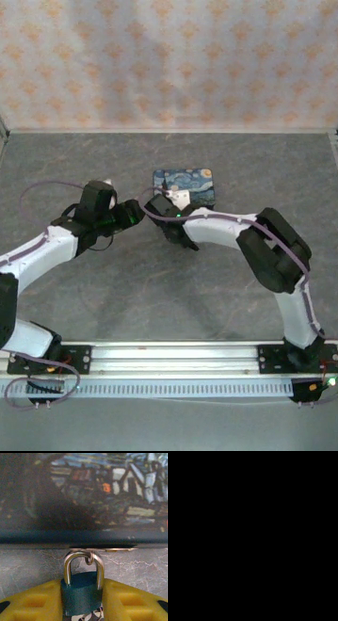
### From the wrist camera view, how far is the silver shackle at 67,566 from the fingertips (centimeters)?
3 centimeters.

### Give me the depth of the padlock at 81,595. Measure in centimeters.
8 centimeters.

